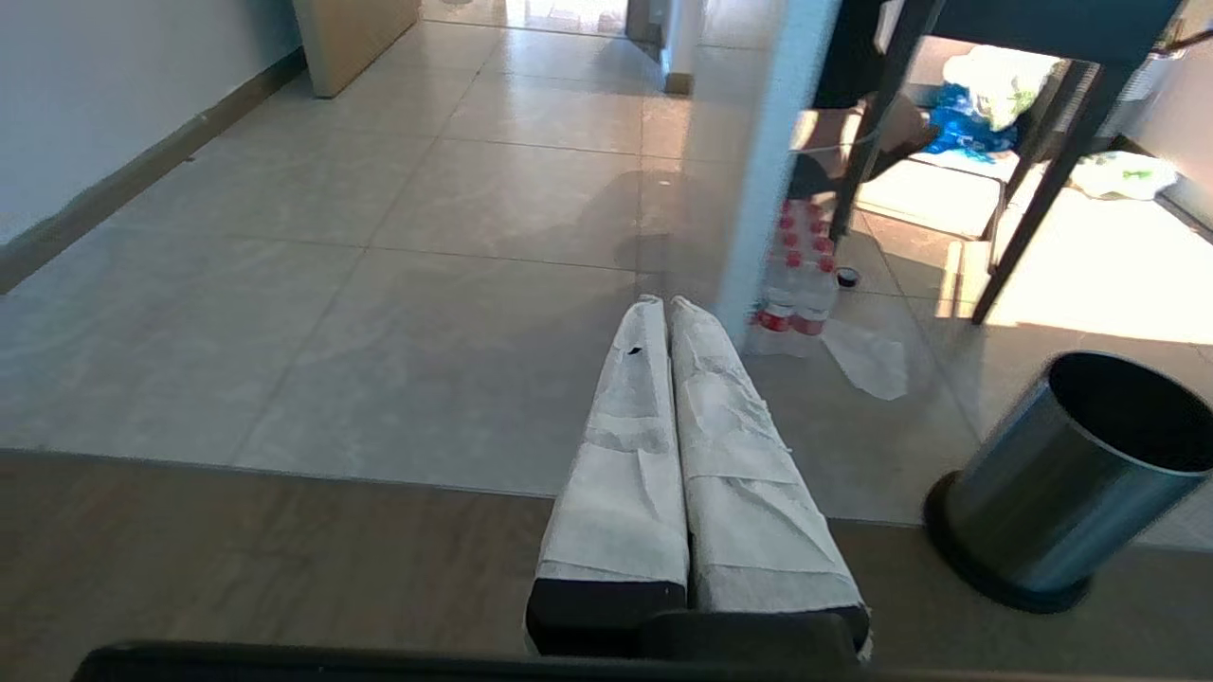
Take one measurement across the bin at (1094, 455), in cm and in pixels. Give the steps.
True size ≈ 36.8 cm
Endpoints: (973, 586), (1167, 378)
Size in the image = sqrt((1167 - 973)^2 + (586 - 378)^2) = 284 px
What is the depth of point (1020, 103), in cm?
197.1
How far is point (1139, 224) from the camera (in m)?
1.768
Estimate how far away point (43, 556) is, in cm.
81.5
